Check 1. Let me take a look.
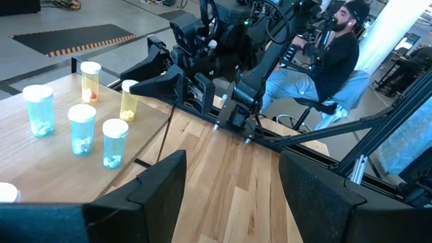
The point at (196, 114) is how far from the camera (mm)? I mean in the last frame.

683 mm

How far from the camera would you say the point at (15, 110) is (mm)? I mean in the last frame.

289 mm

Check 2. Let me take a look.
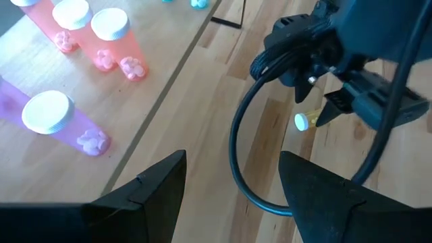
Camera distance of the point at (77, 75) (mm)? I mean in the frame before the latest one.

397 mm

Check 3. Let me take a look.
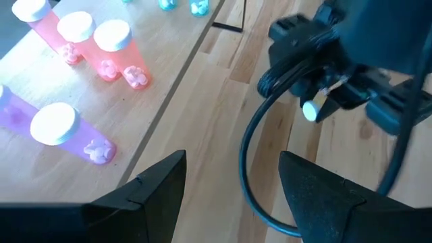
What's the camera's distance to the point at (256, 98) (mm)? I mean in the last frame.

370 mm

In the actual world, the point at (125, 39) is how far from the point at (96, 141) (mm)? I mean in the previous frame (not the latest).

82 mm

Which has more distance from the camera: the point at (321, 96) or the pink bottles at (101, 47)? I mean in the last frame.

the point at (321, 96)

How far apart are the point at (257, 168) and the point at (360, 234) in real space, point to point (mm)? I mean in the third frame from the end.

543 mm

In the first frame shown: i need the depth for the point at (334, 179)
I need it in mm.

75 mm

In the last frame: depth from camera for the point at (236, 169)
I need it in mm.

319 mm

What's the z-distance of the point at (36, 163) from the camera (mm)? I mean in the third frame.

185 mm

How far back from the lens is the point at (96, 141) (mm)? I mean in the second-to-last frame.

167 mm

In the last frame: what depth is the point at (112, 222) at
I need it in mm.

41 mm

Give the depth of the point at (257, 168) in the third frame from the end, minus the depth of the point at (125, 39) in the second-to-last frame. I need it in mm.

423 mm

